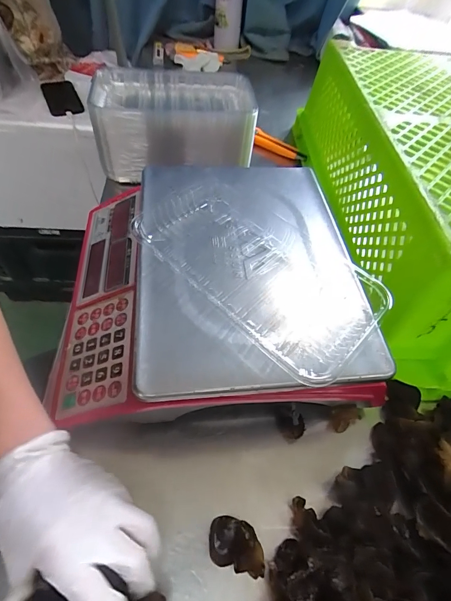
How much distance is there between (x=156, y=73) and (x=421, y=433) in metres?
0.570

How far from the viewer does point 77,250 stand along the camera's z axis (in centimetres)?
110.5

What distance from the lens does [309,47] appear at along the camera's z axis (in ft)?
2.423

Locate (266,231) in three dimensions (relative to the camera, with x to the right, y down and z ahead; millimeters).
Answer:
(43, -72, 353)

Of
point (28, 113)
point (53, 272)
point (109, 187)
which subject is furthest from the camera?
point (53, 272)

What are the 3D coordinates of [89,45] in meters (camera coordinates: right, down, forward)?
(-0.345, -0.650, 0.856)

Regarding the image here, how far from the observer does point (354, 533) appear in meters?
0.280

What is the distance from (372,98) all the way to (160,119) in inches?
10.53

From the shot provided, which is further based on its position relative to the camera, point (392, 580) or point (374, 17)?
point (374, 17)

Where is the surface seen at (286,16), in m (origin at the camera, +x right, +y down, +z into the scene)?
(0.119, -0.556, 0.659)

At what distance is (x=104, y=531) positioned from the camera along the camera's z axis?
0.240 m

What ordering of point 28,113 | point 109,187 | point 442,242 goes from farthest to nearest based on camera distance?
point 28,113 > point 109,187 > point 442,242

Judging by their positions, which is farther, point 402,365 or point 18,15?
point 18,15

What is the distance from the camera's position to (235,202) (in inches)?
14.78

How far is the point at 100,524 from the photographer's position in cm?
24.2

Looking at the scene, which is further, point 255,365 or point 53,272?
point 53,272

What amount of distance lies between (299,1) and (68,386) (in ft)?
2.534

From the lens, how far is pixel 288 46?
75.8 cm

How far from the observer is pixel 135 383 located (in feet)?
0.861

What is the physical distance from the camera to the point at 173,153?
0.489 meters

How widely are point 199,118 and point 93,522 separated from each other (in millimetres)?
463

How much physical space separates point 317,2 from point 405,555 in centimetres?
86.0

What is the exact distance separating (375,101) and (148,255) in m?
0.318
